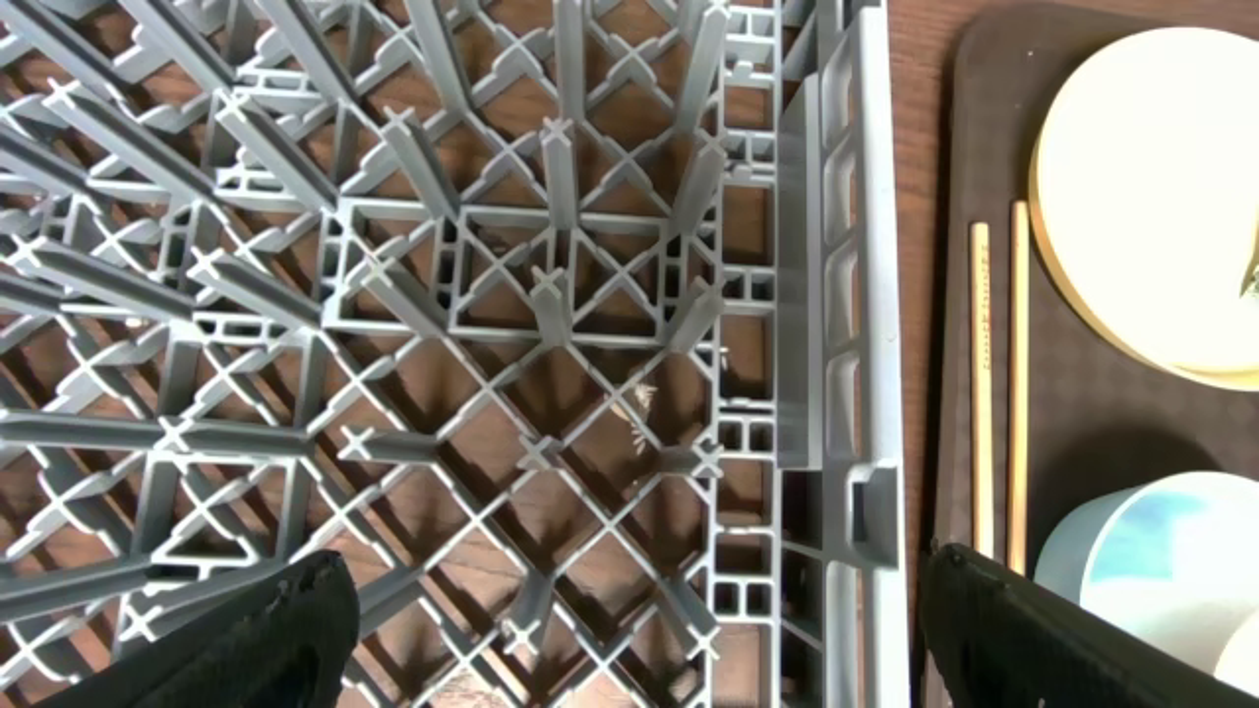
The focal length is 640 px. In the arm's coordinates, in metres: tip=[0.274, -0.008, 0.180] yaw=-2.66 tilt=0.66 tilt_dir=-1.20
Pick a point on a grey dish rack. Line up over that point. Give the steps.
Grey dish rack: pixel (124, 276)
Going straight down, the gripper lands at: (594, 519)
Gap right in the image ≈ -0.173 m
Gap up in the image ≈ 0.086 m
Image right, in the arm's axes = (cos(yaw), sin(yaw)) = (cos(-2.66), sin(-2.66)) = (-0.886, -0.463)
Image up, in the arm's axes = (-sin(yaw), cos(yaw)) = (0.463, -0.886)
Move = gap right × image right + gap up × image up = -0.173 × (-0.886, -0.463) + 0.086 × (0.463, -0.886) = (0.193, 0.004) m
New position = tip + move = (0.274, -0.008) + (0.193, 0.004) = (0.467, -0.004) m
Distance to move = √(0.193² + 0.004²) = 0.193 m
Lined up to begin with (within 0.02 m)? 0.193 ≥ 0.02, so no
